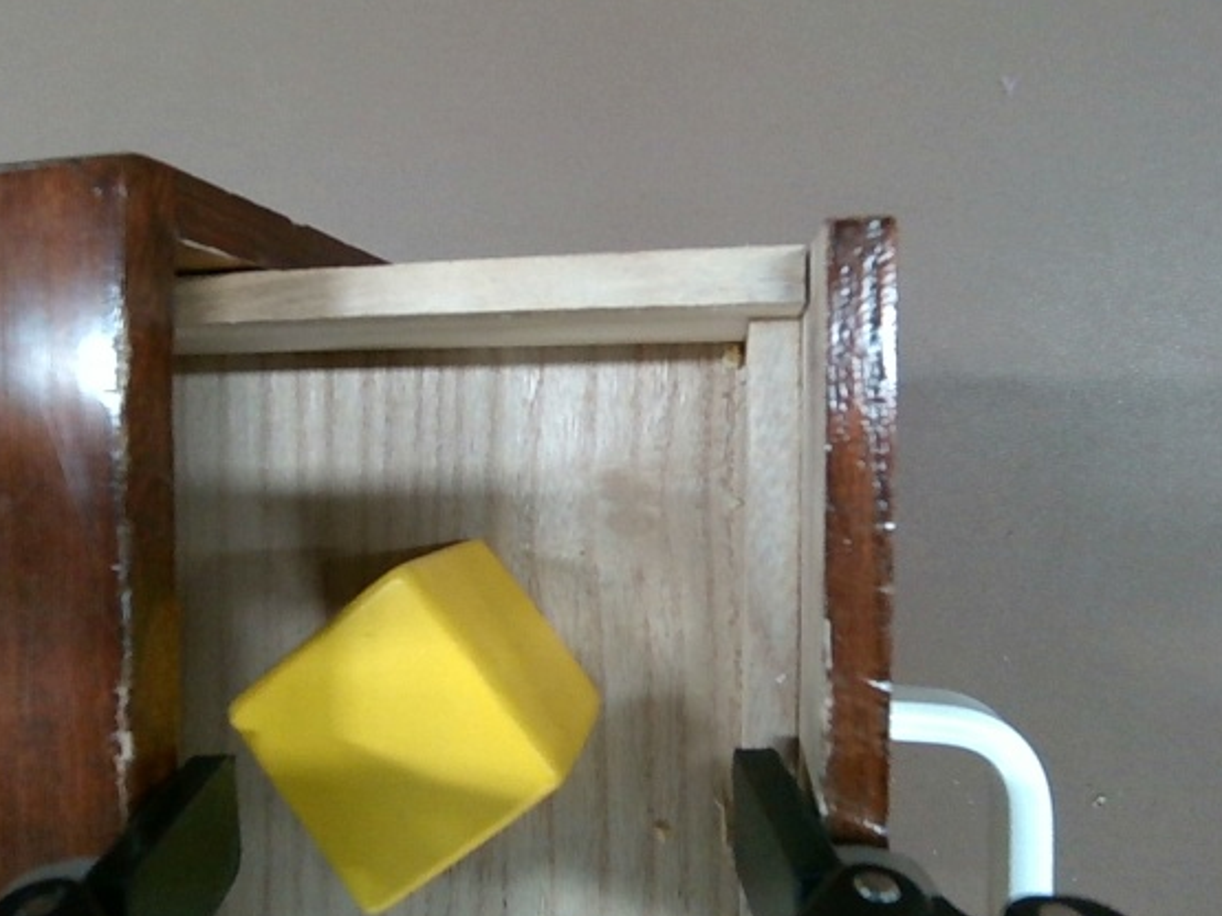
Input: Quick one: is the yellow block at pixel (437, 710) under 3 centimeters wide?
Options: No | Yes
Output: No
